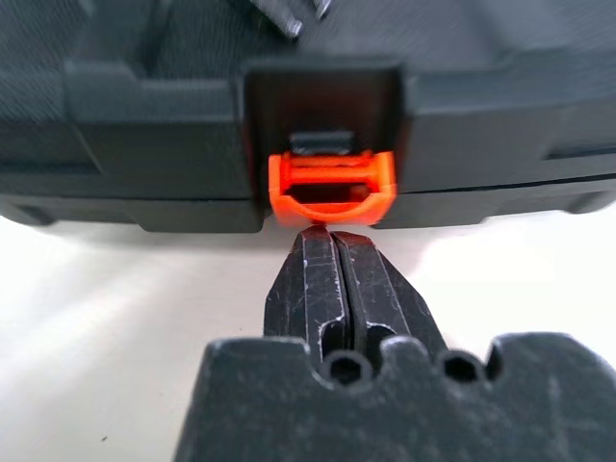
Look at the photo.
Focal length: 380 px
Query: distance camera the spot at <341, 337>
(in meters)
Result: 0.063 meters
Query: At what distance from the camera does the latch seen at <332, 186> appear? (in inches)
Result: 3.3 inches
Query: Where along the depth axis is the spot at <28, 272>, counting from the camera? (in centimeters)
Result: 12.5 centimeters
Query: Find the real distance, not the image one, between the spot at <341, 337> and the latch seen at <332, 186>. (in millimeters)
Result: 35 millimeters
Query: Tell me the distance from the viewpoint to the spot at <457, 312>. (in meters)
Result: 0.114 meters
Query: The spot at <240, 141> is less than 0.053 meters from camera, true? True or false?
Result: false
